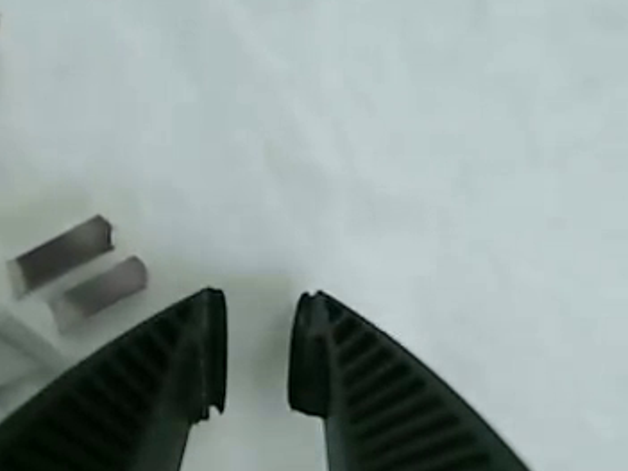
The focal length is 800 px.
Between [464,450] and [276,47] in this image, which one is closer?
[464,450]

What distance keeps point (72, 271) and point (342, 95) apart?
2.15 inches

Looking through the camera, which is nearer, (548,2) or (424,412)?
(424,412)

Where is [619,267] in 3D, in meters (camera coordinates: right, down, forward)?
(0.054, 0.006, 0.146)

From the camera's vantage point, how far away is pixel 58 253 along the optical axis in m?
0.129

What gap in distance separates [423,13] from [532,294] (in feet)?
0.174

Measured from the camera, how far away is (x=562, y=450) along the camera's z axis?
5.95 inches

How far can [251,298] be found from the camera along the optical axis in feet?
0.470

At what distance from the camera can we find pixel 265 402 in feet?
0.482

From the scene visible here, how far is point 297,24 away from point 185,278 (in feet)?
0.158

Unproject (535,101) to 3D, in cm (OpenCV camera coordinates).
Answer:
(3.8, -2.3, 14.1)

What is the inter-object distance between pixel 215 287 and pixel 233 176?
20 mm

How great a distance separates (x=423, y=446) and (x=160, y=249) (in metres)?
0.064

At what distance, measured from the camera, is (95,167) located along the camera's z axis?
0.137 metres

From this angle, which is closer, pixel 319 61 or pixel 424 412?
pixel 424 412

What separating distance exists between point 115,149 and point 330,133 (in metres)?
0.037

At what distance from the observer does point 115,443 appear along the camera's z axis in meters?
0.096

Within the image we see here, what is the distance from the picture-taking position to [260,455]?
0.487 ft

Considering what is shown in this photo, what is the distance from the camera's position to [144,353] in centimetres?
11.5

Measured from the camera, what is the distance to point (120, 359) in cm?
11.3

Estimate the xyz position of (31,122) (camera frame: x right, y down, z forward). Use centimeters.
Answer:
(-4.8, -1.9, 13.5)
